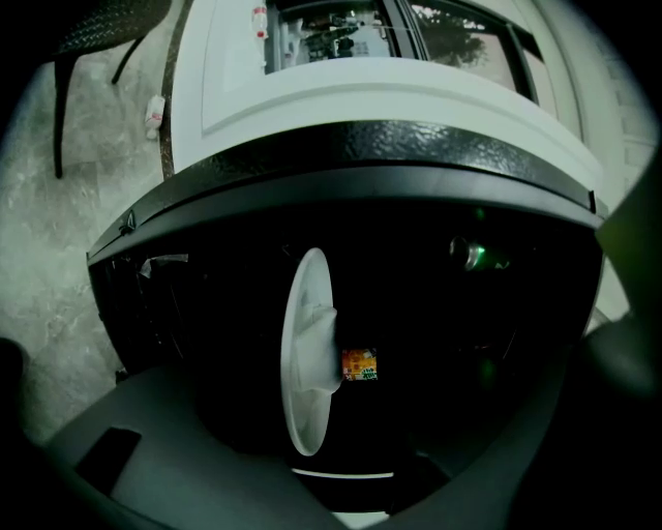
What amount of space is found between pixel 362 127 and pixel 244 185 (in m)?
0.048

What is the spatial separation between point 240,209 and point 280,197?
2.1 centimetres

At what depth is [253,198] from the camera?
0.052m

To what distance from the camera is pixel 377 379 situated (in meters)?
0.234

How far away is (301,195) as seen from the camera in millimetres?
51

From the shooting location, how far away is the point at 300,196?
5.1 centimetres

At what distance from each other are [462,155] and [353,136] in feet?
0.134

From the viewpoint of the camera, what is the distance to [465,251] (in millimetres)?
173

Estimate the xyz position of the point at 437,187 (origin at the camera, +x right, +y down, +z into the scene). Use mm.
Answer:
(36, -27, 46)

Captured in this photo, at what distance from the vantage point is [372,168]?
0.046 m

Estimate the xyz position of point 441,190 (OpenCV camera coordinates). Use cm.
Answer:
(3.8, -2.6, 4.6)

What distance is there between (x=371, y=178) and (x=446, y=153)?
3.0 cm

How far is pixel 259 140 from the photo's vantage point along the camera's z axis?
4.7 cm

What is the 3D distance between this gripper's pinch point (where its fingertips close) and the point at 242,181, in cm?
11.2

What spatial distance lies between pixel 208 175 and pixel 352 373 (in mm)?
306

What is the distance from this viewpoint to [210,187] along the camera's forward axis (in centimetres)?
5.2

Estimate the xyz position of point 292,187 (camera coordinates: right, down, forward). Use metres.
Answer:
(-0.014, -0.026, 0.050)

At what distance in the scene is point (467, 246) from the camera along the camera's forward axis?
0.170 m

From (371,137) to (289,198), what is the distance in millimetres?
36

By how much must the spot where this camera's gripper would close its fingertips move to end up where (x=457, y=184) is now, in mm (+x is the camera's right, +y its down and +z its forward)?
(37, -82, -65)

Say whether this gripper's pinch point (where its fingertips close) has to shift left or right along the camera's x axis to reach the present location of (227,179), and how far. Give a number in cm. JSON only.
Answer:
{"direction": "left", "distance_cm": 5.1}
